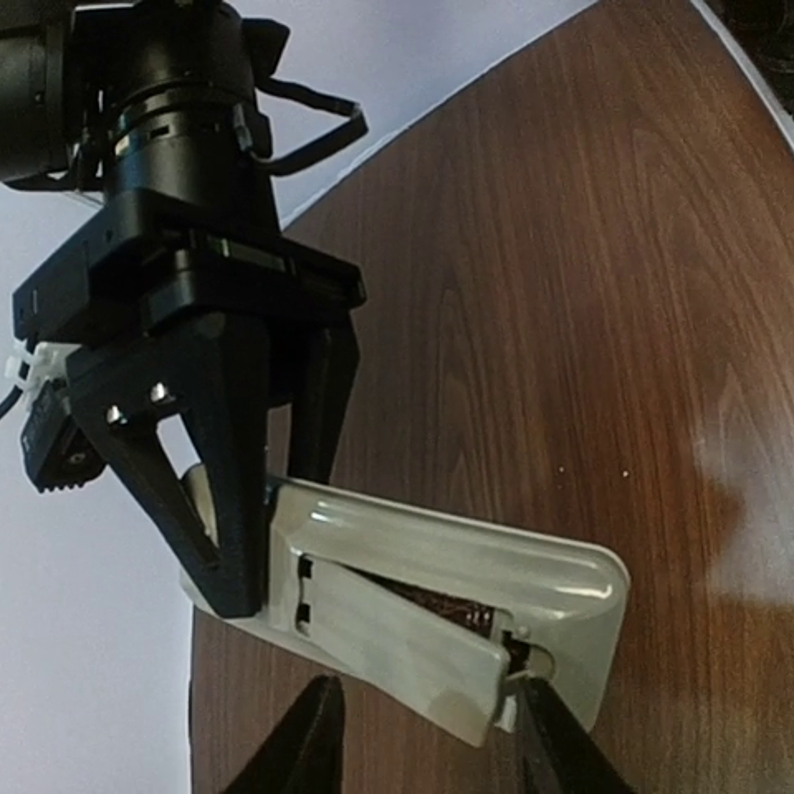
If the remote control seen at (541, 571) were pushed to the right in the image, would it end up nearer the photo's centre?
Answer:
No
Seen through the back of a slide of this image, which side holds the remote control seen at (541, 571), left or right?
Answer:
Left
